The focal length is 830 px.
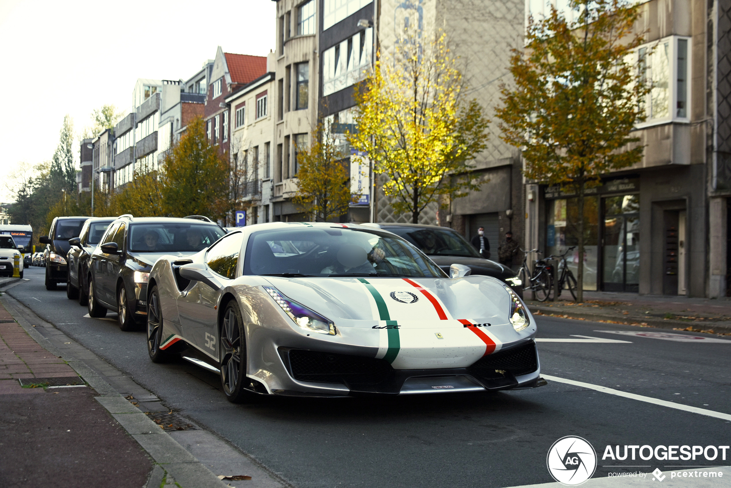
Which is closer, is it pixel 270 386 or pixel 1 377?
pixel 270 386

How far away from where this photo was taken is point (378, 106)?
25.7 m

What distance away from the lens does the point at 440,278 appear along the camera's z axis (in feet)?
21.2

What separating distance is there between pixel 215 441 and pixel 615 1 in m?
16.5

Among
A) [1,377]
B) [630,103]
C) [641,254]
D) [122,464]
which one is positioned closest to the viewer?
[122,464]

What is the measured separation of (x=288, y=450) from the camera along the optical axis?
472 centimetres

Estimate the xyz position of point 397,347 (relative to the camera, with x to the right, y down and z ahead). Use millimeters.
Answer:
(201, 646, 5230)

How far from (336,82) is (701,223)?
2420cm

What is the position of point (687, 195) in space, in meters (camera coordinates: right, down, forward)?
(8.00, -1.21, 20.70)

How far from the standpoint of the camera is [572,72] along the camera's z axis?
18.1 metres

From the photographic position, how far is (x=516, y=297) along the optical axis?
618 cm

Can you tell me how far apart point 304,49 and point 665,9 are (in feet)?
85.7

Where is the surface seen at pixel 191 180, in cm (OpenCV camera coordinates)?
(-942, -342, 4525)

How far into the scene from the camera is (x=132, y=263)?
11289 mm

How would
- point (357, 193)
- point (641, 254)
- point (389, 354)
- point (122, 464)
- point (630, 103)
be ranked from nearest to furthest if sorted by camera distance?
point (122, 464), point (389, 354), point (630, 103), point (641, 254), point (357, 193)

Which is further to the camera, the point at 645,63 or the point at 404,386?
the point at 645,63

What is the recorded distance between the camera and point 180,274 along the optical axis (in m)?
7.21

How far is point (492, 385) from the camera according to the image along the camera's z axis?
18.0 ft

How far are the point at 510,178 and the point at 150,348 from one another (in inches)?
833

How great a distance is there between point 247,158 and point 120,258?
4077 cm

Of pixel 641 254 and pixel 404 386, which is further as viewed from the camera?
pixel 641 254

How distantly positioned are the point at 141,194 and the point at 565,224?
3610cm

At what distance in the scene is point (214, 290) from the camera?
6543 millimetres
